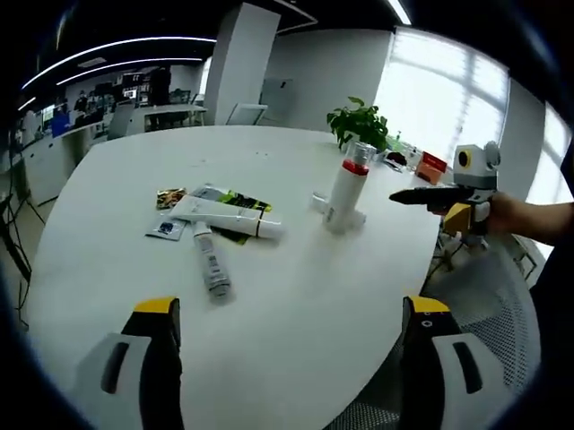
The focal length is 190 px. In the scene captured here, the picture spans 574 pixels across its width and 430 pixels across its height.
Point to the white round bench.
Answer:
(117, 170)

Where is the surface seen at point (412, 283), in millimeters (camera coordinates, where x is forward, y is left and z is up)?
(270, -214, -122)

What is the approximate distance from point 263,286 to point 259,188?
10.09 inches

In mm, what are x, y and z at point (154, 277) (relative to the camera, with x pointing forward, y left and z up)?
(185, 173, -79)

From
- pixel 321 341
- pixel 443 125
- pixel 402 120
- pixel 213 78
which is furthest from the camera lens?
pixel 213 78

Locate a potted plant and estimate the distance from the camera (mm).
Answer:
(361,127), 867 mm

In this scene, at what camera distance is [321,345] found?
6.70 inches

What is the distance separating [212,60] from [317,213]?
10.835ft

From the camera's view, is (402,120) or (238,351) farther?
(402,120)

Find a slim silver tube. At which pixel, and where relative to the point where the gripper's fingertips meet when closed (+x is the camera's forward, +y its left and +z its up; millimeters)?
(211, 265), offset (71, 88, -7)

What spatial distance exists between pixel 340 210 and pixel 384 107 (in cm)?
250.4

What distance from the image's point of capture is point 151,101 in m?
2.52

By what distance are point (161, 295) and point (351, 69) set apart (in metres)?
3.11

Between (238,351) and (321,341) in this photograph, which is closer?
(238,351)

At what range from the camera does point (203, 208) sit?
0.29 meters

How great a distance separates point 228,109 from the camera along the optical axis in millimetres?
2458

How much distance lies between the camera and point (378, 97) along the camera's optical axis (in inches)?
79.26

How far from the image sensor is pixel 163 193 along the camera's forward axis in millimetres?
324

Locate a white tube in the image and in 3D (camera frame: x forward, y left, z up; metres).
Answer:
[226,218], at (0.278, 0.099, -0.005)

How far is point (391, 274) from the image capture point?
28.4 centimetres

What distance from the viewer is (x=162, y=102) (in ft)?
8.76

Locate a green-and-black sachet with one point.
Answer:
(235, 202)

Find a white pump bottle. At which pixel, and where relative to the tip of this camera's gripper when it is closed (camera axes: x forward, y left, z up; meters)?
(345, 190), offset (0.177, -0.092, 0.090)
